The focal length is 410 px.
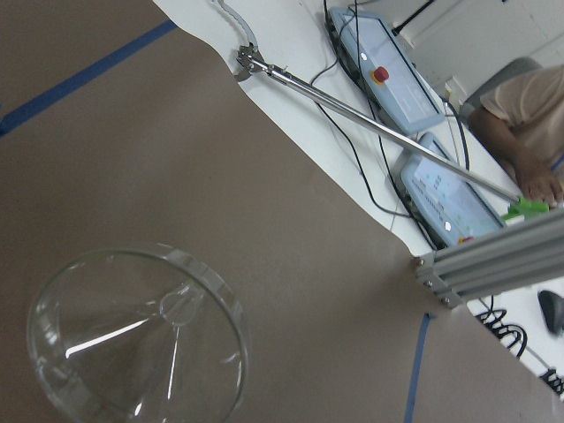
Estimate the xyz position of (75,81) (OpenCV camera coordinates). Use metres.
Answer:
(-0.161, -0.101, 0.321)

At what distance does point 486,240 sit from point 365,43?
1.813 ft

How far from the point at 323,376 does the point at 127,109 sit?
27.2cm

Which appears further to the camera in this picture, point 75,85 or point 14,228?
point 75,85

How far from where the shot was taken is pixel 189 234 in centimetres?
32.3

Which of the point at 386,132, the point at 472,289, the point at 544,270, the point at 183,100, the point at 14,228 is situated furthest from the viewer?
the point at 386,132

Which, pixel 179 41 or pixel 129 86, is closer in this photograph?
pixel 129 86

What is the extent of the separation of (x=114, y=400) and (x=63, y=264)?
9.0 cm

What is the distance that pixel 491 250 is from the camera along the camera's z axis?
438 mm

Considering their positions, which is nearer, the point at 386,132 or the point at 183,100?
the point at 183,100

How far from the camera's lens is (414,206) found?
2.359 ft

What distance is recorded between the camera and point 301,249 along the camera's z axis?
38.2cm

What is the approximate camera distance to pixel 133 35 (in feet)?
1.22

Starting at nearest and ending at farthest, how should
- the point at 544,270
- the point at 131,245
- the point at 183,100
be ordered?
the point at 131,245 < the point at 183,100 < the point at 544,270

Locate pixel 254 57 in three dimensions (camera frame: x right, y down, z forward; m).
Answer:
(-0.037, -0.203, 0.544)

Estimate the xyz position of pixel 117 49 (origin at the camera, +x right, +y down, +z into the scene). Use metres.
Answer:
(-0.143, -0.141, 0.356)

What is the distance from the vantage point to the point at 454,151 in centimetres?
92.0

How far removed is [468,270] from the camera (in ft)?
1.50

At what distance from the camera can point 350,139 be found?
0.70 m

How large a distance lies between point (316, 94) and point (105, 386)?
1.552 ft

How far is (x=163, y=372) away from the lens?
0.27 metres

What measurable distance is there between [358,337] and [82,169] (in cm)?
27.2

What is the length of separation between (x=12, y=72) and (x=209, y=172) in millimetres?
159
